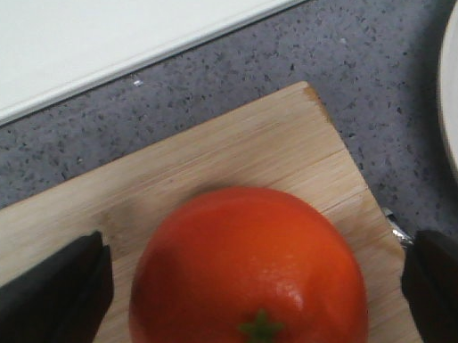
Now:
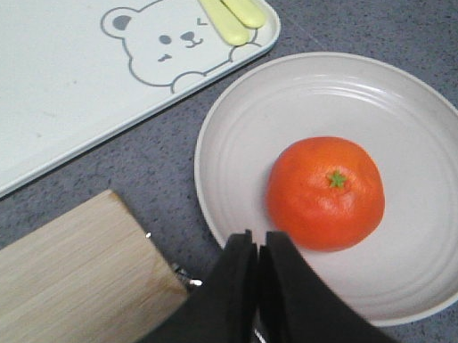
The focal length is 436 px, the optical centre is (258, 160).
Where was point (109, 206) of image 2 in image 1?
[304, 106]
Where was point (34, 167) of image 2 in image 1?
[200, 27]
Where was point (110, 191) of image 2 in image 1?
[305, 85]
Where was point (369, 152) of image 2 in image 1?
out of view
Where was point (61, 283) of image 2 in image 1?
hidden
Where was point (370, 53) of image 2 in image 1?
out of view
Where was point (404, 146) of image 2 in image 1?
out of view
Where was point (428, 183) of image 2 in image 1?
out of view
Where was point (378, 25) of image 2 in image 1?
out of view
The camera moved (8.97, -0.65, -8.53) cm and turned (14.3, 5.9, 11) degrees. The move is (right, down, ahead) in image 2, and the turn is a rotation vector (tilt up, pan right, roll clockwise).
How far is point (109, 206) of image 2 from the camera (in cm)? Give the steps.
Match in image 1: (304, 106)
Lens distortion: small
With the camera's turn undone = (304, 106) rotated by (-14.3, -5.9, -11) degrees = (258, 211)
Shift in x = 258 - 109 = 149 px
Pixels from centre = 258 - 258 = 0 px
Depth = (focal length * move right - pixels from centre * move ahead) / shift = (436 * 8.97 - 0 * (-8.53)) / 149 = (3910.92 - 0) / 149 = 3910.92 / 149 = 26.2 cm
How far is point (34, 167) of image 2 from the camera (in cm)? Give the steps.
Match in image 1: (200, 27)
Lens distortion: small
With the camera's turn undone = (200, 27) rotated by (-14.3, -5.9, -11) degrees = (143, 155)
Shift in x = 143 - 34 = 109 px
Pixels from centre = 143 - 258 = -115 px
Depth = (focal length * move right - pixels from centre * move ahead) / shift = (436 * 8.97 - (-115) * (-8.53)) / 109 = (3910.92 - 980.95) / 109 = 2929.97 / 109 = 26.9 cm
